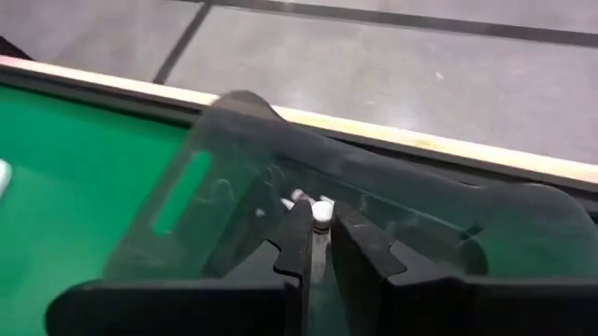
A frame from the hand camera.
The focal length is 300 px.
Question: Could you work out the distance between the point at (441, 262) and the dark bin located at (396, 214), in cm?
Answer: About 4.0 centimeters, straight-line.

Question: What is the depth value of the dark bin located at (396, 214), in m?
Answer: Depth: 0.209 meters.

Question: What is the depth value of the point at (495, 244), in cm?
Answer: About 17.8 centimeters from the camera.

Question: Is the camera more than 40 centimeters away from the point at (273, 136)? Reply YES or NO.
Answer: NO

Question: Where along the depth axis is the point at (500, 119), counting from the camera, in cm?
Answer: It's 108.8 centimeters away.

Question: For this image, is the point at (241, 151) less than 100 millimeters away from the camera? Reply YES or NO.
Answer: NO

